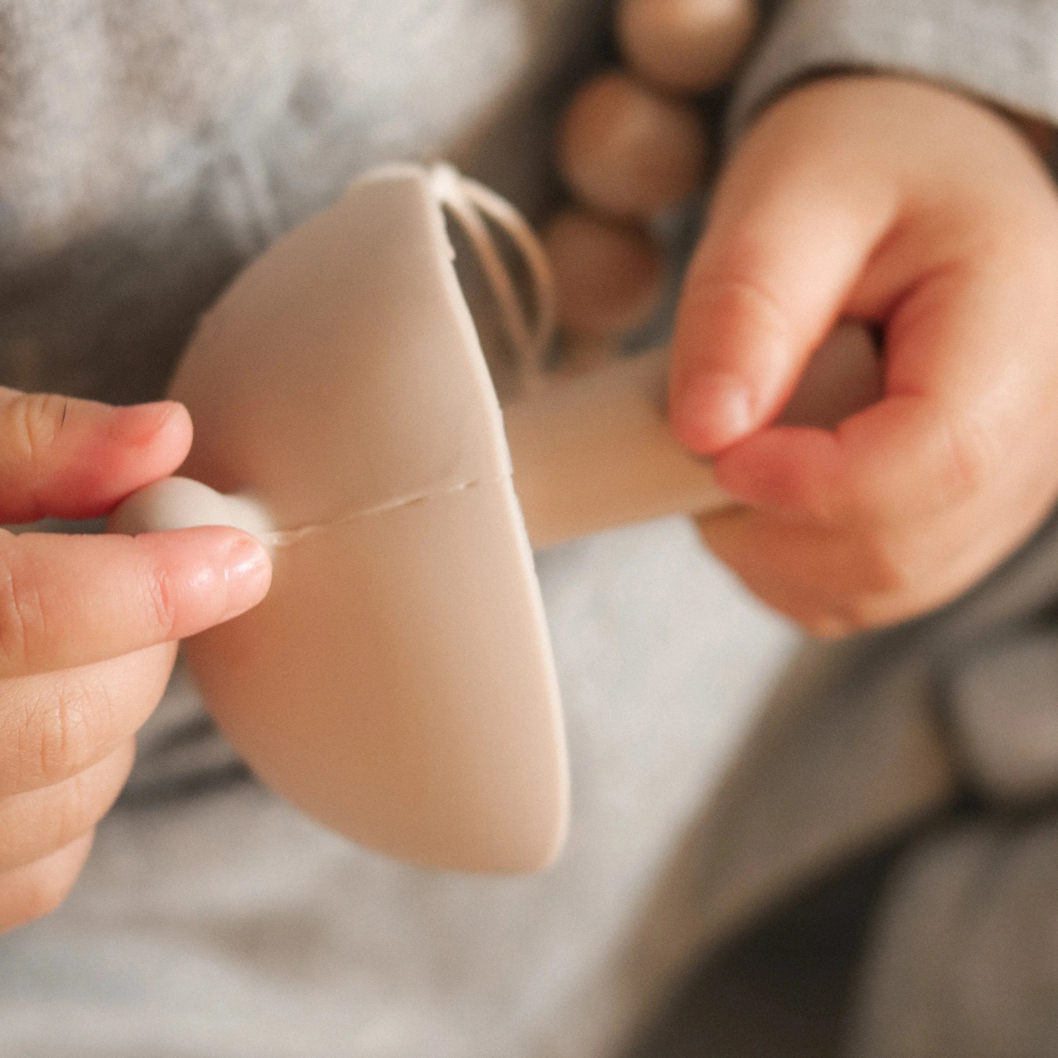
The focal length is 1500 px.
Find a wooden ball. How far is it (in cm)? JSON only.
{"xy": [630, 147], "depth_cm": 17.9}
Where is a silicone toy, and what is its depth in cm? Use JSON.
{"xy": [412, 521], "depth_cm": 12.0}
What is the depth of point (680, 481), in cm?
14.3
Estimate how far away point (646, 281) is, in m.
0.188
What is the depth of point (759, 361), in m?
0.138
